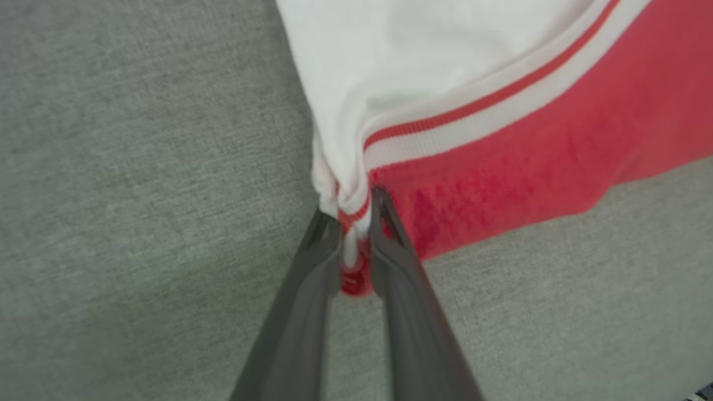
Q: Out of the spot at [83, 48] and the spot at [571, 352], which is closer in?
A: spot at [83, 48]
Q: Distance of the spot at [621, 374] from the lens in cm? Roughly is fine. Leave out the unit.
A: 15
Q: Need depth of the spot at [57, 388] from the camera. Report lengths in cm. Roughly is fine. Leave out the unit.
A: 9
Q: Let me know the depth of the spot at [172, 109]. Report lengths in cm. Roughly is fine. Leave out the unit.
A: 8
Q: Now find how far the spot at [571, 352] is from the spot at [57, 388]. Report lengths in cm. Roughly is fine. Leave out the unit.
A: 18
Q: the camera and the spot at [58, 201] more than 20 cm apart? (yes/no)
A: No
